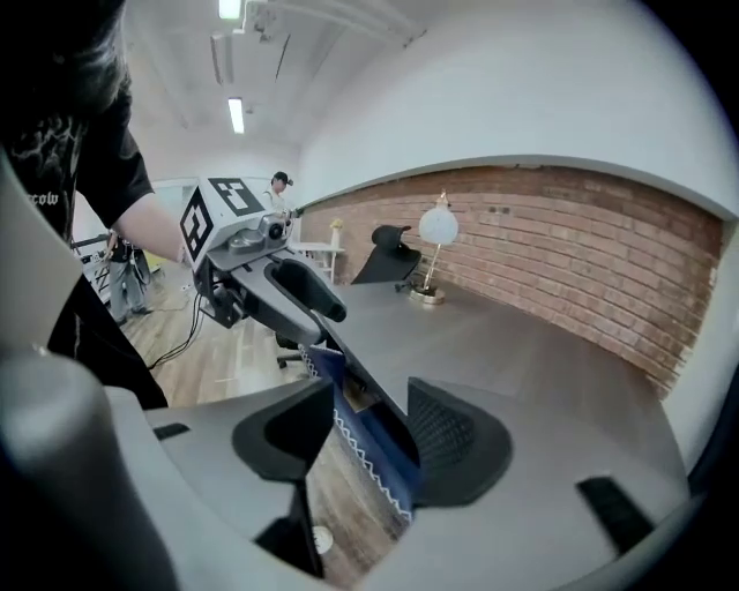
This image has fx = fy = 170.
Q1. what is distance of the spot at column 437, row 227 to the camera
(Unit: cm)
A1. Looks like 50.3 centimeters.

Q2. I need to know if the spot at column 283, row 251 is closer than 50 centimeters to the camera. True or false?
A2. True.

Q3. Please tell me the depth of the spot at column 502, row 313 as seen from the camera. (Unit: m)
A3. That's 0.590 meters.

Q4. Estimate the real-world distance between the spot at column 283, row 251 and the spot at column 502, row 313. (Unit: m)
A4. approx 0.762 meters

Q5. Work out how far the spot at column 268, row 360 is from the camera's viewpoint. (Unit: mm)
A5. Around 1185 millimeters.

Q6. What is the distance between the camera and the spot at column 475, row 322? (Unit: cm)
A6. Estimated at 49.9 centimeters.

